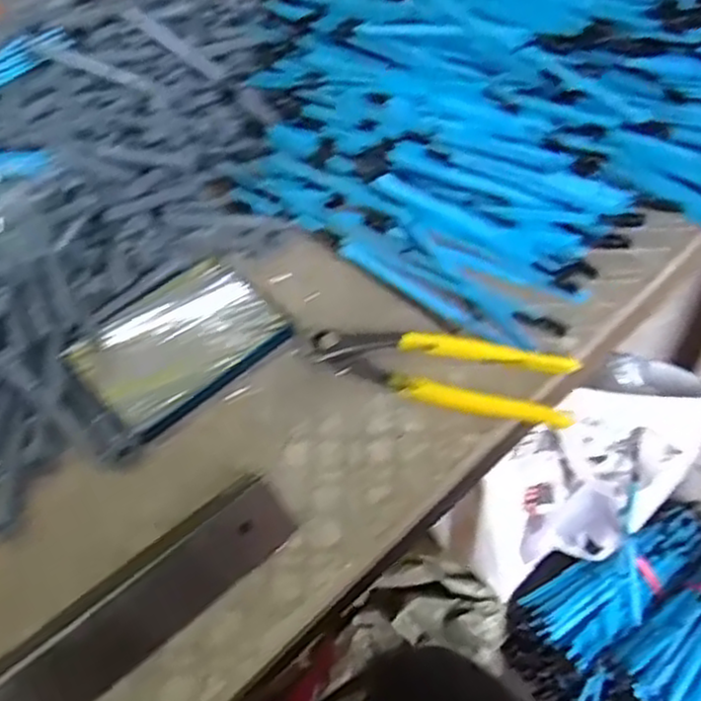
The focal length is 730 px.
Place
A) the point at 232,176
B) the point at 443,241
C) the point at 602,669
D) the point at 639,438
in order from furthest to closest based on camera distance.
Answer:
the point at 602,669, the point at 639,438, the point at 232,176, the point at 443,241

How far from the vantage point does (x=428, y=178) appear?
1.751 ft

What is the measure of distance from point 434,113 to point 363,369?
22.0 centimetres

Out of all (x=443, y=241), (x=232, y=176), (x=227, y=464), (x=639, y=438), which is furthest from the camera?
(x=639, y=438)

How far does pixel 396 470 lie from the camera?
41.7cm

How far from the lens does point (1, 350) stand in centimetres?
45.1

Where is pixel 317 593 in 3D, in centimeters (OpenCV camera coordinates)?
(-1.7, 12.6, 37.7)

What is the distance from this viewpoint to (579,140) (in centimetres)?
53.1

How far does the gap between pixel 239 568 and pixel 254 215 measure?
10.62 inches

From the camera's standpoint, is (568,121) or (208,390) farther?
(568,121)

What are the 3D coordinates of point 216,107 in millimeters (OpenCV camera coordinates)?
(-112, -204, 611)

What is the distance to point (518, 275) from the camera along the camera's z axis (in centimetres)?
47.8

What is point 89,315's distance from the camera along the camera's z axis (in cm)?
48.1

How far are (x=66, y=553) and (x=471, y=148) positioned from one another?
38.0 cm

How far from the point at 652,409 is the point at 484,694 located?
1.134 feet

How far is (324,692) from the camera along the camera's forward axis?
962 millimetres

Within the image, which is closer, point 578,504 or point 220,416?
point 220,416

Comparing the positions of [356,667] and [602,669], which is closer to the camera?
[602,669]

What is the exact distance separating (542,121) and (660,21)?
96mm

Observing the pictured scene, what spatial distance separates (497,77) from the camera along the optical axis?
53.0 cm

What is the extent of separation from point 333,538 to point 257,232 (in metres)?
0.249

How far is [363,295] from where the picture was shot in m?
0.510

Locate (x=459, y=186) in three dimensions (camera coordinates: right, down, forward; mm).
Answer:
(78, -118, 524)
